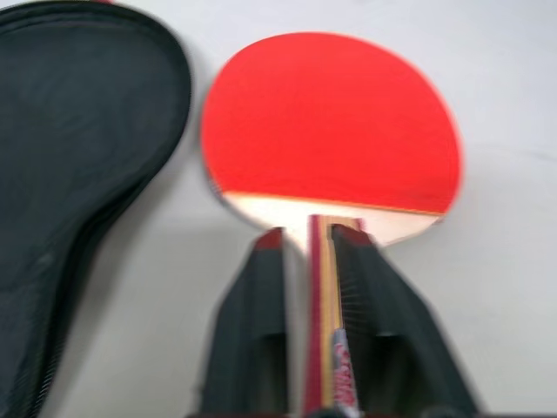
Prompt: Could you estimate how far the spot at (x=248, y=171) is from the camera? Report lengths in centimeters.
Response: About 14.0 cm.

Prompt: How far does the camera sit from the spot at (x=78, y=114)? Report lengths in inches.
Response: About 6.1 in.

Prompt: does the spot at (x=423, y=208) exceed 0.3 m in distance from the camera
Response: No.

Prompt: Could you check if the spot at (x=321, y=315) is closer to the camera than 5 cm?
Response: No.

